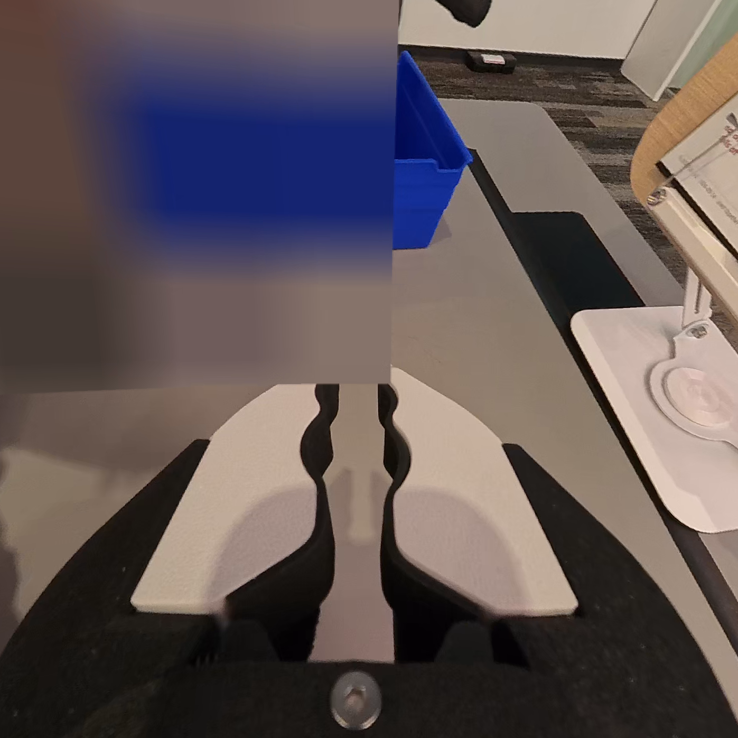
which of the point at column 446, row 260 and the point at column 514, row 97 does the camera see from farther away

The point at column 514, row 97

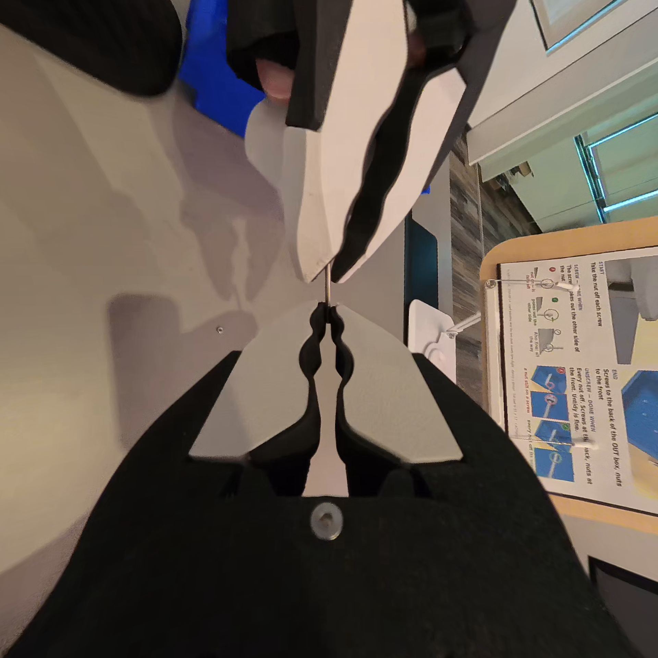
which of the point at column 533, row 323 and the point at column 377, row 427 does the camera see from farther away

The point at column 533, row 323

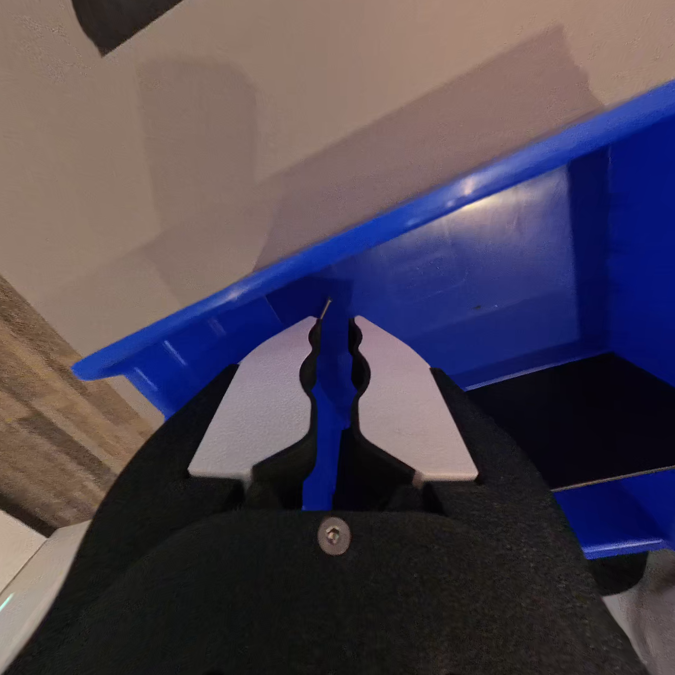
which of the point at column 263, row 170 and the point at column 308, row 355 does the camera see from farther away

The point at column 263, row 170

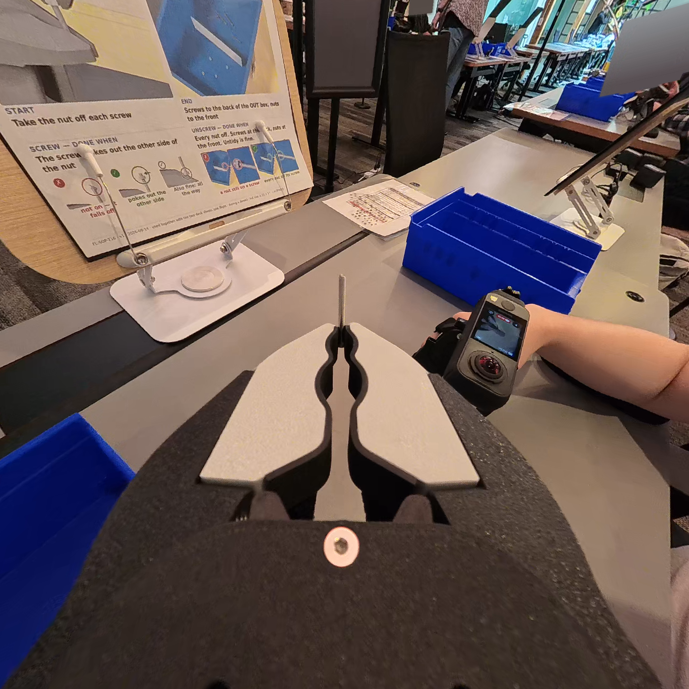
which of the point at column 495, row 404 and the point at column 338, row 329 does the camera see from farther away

The point at column 495, row 404

